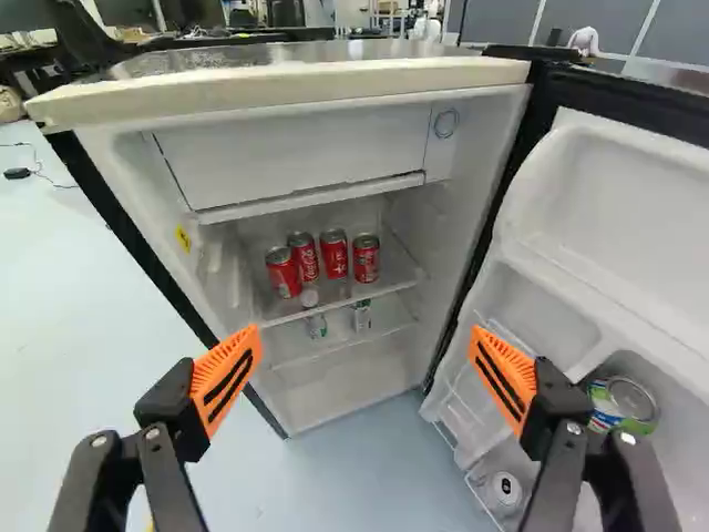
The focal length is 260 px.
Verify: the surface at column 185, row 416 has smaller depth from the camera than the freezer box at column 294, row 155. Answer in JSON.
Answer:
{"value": true}
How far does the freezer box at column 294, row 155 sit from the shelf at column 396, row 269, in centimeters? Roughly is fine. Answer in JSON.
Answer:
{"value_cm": 42}
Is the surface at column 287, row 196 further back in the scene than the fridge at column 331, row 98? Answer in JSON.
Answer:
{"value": true}
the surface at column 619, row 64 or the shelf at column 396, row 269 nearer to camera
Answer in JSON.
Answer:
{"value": "shelf at column 396, row 269"}
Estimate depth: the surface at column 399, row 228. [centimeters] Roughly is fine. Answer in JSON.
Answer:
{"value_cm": 69}
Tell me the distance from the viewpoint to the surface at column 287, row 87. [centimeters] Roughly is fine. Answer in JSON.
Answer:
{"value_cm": 21}
